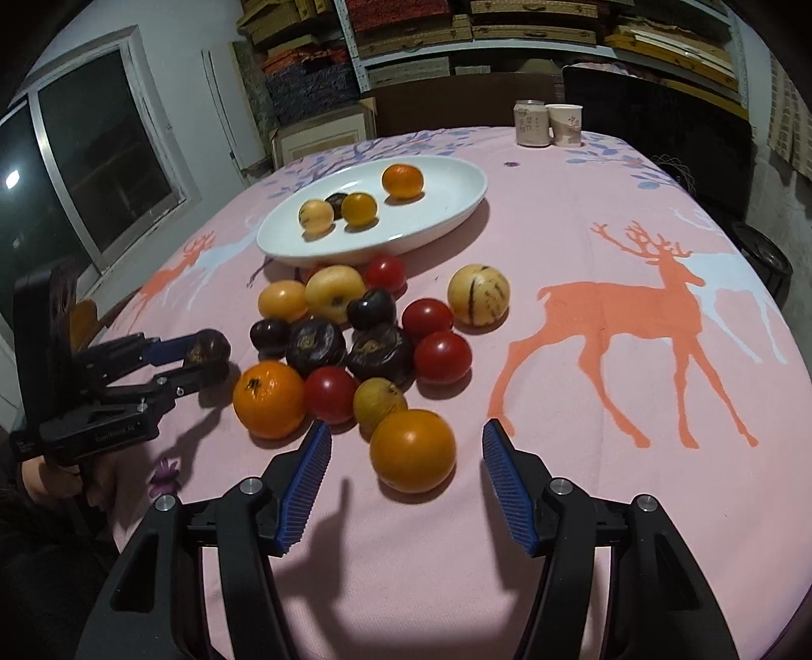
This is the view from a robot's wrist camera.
**Question:** Keeping the camera still, which direction would the paper cup at x=565, y=118 have to move to be centred left-to-right in the image? Answer left or right.
**Answer:** left

**Question:** Does the tan fruit at x=477, y=290 have a width above 0.07 m?
**Answer:** no

**Question:** Relative to where the tan fruit at x=477, y=290 is, is the paper cup at x=565, y=118 closer to the lens or farther from it?
**Answer:** farther

**Question:** With respect to the paper cup at x=565, y=118, does the tan fruit at x=477, y=290 appear down or up in the frame?
**Answer:** down

